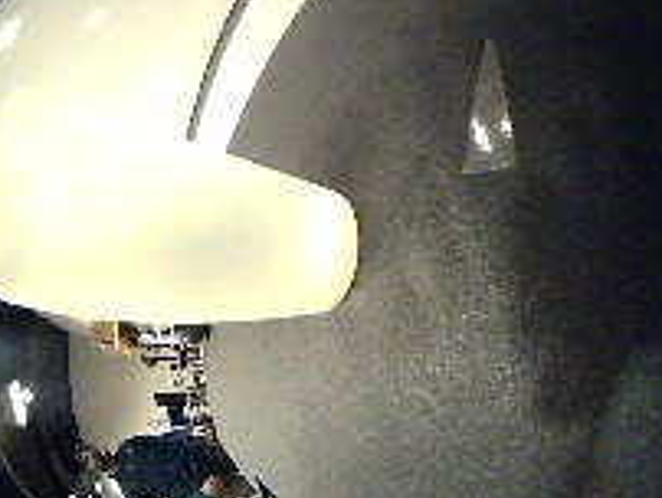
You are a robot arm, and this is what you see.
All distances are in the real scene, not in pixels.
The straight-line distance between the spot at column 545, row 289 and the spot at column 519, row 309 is 1.0 centimetres.
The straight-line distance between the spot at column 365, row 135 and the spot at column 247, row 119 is 55.5 centimetres.
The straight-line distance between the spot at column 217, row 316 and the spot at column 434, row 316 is 8.6 centimetres.
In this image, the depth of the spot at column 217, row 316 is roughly 9.7 centimetres.
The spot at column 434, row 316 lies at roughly 9.0 centimetres from the camera.
